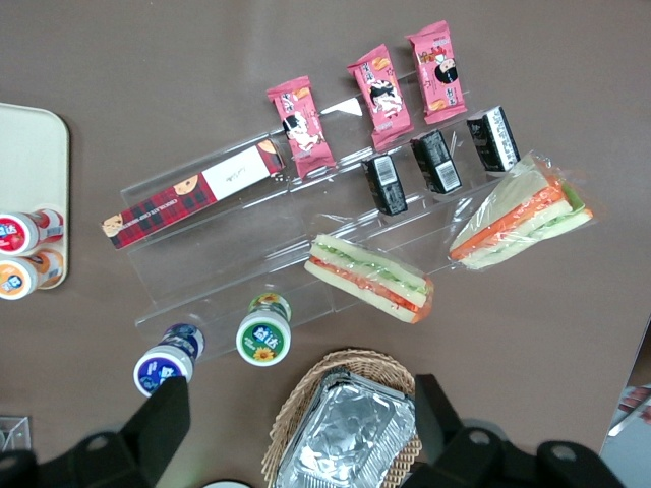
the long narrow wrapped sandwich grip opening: 2.1 in
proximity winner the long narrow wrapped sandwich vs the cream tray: the long narrow wrapped sandwich
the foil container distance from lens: 24.2 in
